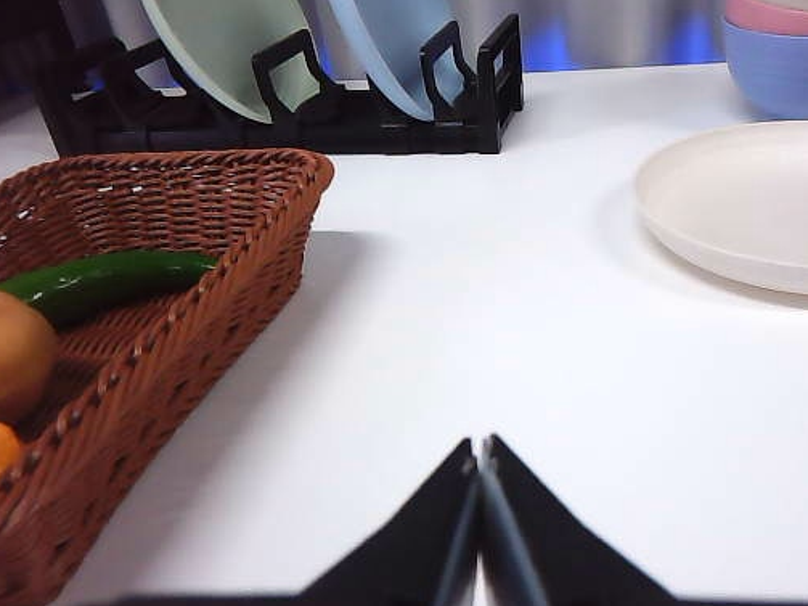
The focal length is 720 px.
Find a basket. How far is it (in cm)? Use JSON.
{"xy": [138, 365], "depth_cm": 25.3}
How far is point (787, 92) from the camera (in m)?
0.525
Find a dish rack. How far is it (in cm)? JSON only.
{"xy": [100, 108], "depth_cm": 67.0}
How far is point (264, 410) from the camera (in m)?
0.330
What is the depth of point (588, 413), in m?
0.306
